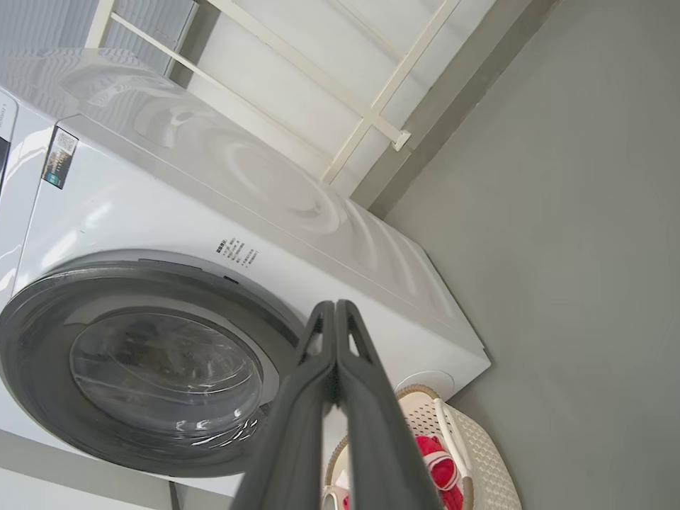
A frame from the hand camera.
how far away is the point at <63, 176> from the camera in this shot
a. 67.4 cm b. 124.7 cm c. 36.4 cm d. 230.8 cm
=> c
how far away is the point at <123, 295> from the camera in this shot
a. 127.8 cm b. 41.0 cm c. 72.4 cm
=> b
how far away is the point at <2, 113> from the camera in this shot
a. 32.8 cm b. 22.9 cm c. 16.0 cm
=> a
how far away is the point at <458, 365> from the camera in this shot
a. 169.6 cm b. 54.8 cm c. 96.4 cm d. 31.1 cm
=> b
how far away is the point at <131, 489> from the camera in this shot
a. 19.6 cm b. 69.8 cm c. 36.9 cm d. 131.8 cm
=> d
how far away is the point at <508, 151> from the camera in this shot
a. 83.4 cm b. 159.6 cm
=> a
